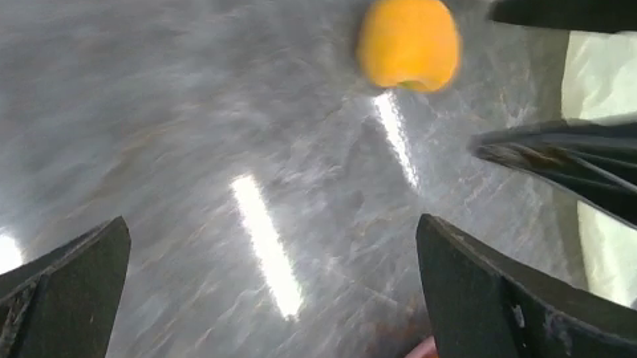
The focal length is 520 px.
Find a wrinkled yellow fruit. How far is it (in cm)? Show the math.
Position in the image: (409, 44)
Edge pixels: (361, 34), (460, 46)
Size in pixels = √((460 - 361)² + (46 - 34)²) = 100 px
Real size ≈ 6.1 cm
Distance = focal length × real size / size in pixels = 520 × 6.1 / 100 = 31.7 cm
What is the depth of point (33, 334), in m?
0.091
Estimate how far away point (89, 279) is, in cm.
11.8
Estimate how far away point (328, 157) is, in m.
0.338
